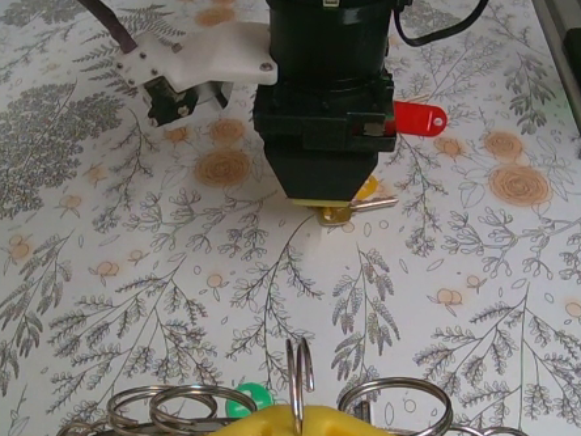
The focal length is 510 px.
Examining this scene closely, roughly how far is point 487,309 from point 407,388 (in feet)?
0.22

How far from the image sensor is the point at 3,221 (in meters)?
0.34

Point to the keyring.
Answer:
[394, 382]

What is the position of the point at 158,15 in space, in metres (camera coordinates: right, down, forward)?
(-0.131, -0.202, 0.517)

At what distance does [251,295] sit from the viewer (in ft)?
0.96

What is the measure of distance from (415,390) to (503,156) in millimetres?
191

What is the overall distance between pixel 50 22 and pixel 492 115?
43.2 cm

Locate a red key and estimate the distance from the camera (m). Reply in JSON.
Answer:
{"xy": [418, 119], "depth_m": 0.375}

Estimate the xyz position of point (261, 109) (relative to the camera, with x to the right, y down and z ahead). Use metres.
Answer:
(-0.013, -0.049, 0.234)

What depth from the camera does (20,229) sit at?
1.094 feet

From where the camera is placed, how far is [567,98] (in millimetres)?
403

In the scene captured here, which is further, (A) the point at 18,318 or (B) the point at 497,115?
(B) the point at 497,115

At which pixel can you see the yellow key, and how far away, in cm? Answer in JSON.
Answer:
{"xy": [346, 214], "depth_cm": 32.6}

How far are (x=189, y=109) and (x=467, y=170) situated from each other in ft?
0.64

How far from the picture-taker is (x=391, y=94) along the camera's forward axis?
246 mm

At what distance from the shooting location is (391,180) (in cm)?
35.0

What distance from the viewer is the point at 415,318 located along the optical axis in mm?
277

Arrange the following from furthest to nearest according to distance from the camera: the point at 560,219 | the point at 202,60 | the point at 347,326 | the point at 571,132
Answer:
the point at 571,132 > the point at 560,219 > the point at 347,326 > the point at 202,60

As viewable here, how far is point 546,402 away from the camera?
0.798 ft

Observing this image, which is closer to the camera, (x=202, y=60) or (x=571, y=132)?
(x=202, y=60)
